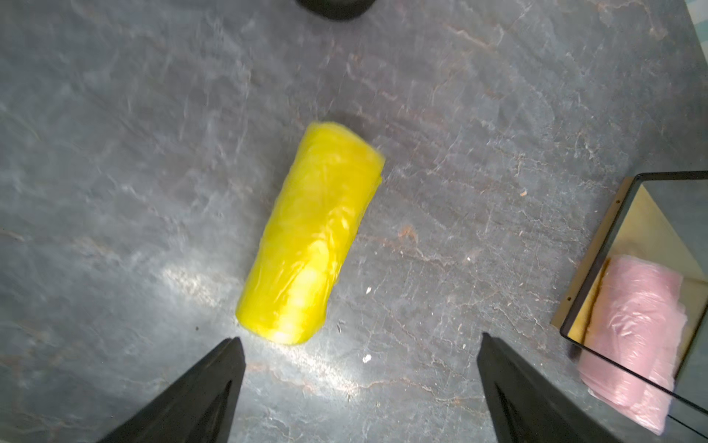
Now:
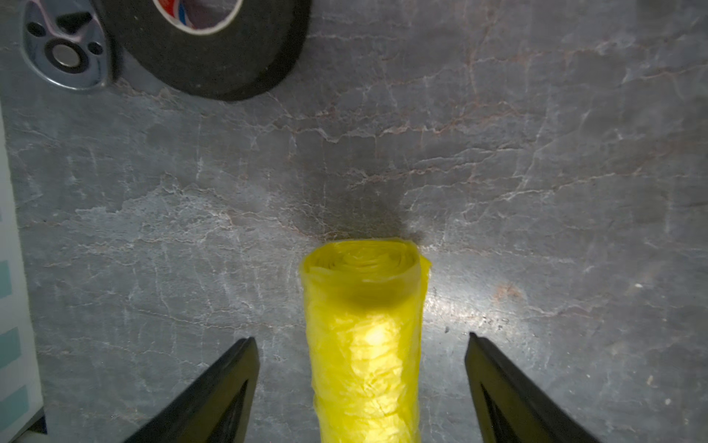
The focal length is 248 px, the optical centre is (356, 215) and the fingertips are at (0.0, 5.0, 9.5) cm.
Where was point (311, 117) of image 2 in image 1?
[345, 54]
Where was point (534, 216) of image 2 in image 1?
[436, 191]
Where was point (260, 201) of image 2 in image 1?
[282, 79]
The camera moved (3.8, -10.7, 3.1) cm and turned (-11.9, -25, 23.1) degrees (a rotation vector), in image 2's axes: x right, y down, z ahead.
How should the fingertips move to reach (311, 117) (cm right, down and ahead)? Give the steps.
Same point in image 1: (345, 54)
Lens distortion: small
Corrected for the turn = (345, 54) rotated by (11.9, 25, -23.1) degrees = (373, -37)
Parallax in y = -37 - 117 = -154 px
Pixels from centre = -37 - 215 = -252 px
Depth = (focal length · move down - pixels from centre · move ahead) / parallax = (248 · (-10.7) - (-252) · 3.1) / (-154) = (-2653.6 - (-781.2)) / (-154) = -1872.4 / (-154) = 12.2 cm
Right of the camera ≈ -2.2 cm
Down from the camera ≈ -4.4 cm
From the fingertips = (right, down, depth) - fingertips = (-2.2, -4.4, 12.2) - (0.0, 5.0, 9.5) = (-2.2, -9.4, 2.7) cm
Is that point where the fingertips would close? no
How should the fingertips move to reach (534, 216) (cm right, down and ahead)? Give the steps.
Same point in image 1: (436, 191)
Lens distortion: small
Corrected for the turn = (436, 191) rotated by (11.9, 25, -23.1) degrees = (557, 54)
Parallax in y = 54 - 216 = -162 px
Pixels from centre = 54 - 215 = -161 px
Depth = (focal length · move down - pixels from centre · move ahead) / parallax = (248 · (-10.7) - (-161) · 3.1) / (-162) = (-2653.6 - (-499.1)) / (-162) = -2154.5 / (-162) = 13.3 cm
Right of the camera = (x - centre x) · depth / focal length = (534 - 356) · 13.3 / 248 = 9.5 cm
Down from the camera = (y - centre y) · depth / focal length = (216 - 215) · 13.3 / 248 = 0.1 cm
From the fingertips = (right, down, depth) - fingertips = (9.5, 0.1, 13.3) - (0.0, 5.0, 9.5) = (9.5, -4.9, 3.8) cm
Is that point where the fingertips would close? no
